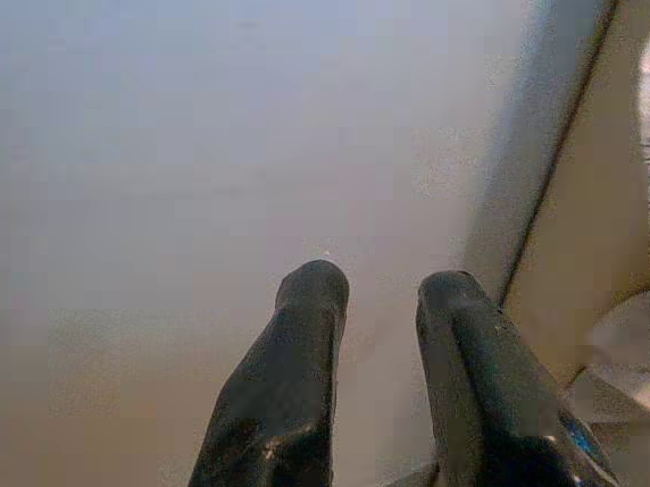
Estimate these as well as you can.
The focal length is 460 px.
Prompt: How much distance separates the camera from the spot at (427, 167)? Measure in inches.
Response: 19

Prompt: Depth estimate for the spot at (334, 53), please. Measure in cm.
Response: 37

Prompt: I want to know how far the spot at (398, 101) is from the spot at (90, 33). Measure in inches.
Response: 10

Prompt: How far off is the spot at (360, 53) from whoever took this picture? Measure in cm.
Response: 38

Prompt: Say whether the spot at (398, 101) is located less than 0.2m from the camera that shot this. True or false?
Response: False

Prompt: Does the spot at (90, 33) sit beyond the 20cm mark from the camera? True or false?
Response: True

